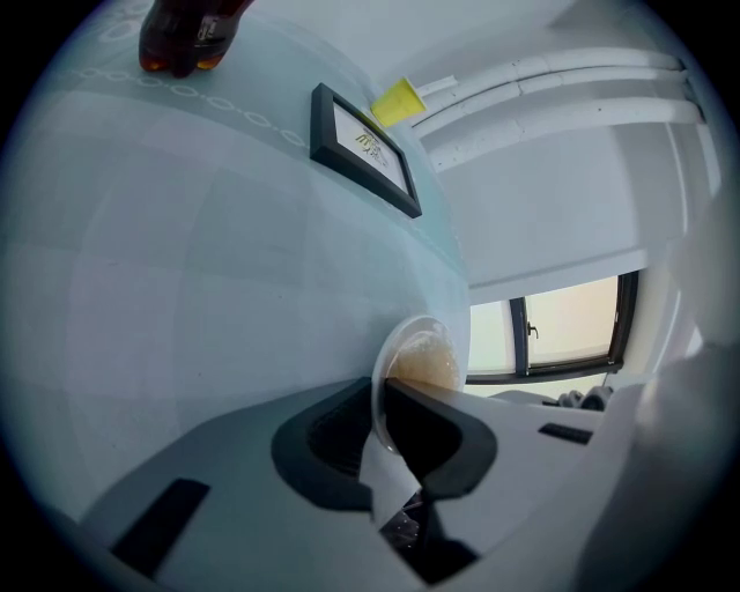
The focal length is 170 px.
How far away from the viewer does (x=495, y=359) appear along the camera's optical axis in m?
1.215

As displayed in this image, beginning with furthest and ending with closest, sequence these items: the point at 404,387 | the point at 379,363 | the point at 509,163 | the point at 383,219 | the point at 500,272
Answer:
the point at 500,272 → the point at 509,163 → the point at 383,219 → the point at 379,363 → the point at 404,387

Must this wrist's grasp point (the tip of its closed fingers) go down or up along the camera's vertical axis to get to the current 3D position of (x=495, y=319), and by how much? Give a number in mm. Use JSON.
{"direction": "down", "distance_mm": 111}

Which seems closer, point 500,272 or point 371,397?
point 371,397

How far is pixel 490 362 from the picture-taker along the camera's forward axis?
4.123 feet

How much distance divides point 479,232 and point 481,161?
0.963 ft

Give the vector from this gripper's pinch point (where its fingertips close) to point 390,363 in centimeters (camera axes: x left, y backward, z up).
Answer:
(-0.5, -0.3, 0.8)

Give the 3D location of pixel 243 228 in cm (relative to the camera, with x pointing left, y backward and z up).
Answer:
(5.8, -6.6, 3.1)

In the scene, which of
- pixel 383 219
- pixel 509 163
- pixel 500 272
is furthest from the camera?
pixel 500 272

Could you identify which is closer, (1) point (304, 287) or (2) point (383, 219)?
(1) point (304, 287)

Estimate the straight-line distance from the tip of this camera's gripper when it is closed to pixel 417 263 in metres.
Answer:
0.138

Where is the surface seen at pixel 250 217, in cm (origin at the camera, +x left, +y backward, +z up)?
(5.7, -6.9, 3.7)

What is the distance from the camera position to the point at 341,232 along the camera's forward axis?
113 millimetres

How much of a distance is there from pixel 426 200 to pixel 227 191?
1.013ft

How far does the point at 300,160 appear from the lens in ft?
0.308

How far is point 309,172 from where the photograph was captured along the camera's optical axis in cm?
9.9

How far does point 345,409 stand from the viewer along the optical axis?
0.070 metres

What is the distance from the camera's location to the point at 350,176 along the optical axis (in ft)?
0.414

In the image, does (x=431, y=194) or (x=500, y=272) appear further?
(x=500, y=272)

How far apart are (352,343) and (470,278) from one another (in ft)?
2.800

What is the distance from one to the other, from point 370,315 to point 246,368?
0.269 ft

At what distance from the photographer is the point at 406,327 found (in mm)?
127

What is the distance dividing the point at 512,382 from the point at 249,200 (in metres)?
1.806

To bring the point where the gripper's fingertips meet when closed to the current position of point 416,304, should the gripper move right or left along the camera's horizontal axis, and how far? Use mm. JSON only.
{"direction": "right", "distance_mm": 40}

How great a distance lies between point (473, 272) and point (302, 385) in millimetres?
881

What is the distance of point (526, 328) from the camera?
0.969m

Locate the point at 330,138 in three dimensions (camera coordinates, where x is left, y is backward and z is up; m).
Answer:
(0.029, -0.098, 0.114)
